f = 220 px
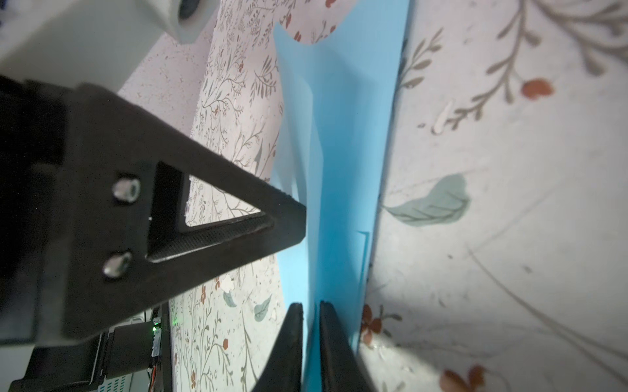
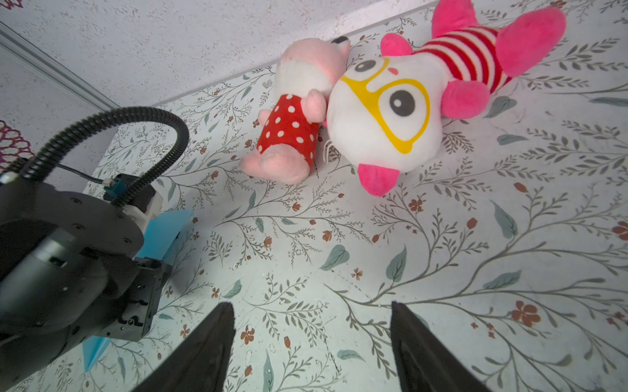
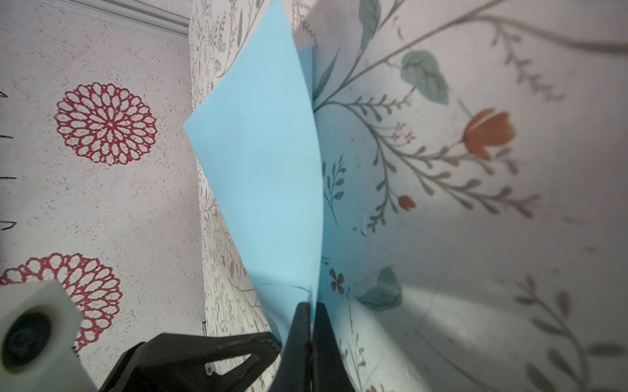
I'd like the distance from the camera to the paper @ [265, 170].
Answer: 117 mm.
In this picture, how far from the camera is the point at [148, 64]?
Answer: 529 mm.
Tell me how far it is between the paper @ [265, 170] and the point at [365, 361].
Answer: 99 mm.
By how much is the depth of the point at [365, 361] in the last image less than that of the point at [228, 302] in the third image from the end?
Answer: 86 mm.
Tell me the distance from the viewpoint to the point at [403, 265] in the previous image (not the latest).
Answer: 204 mm.
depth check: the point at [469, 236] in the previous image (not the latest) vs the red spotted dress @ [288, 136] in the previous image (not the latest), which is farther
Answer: The red spotted dress @ [288, 136] in the previous image (not the latest).
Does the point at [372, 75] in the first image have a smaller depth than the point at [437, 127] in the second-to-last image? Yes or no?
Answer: Yes.
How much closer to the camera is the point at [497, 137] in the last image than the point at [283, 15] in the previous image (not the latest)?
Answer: 350 mm.
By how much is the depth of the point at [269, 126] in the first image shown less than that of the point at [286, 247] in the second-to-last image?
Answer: 81 mm.
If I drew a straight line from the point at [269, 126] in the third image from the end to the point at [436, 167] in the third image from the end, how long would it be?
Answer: 136 mm.
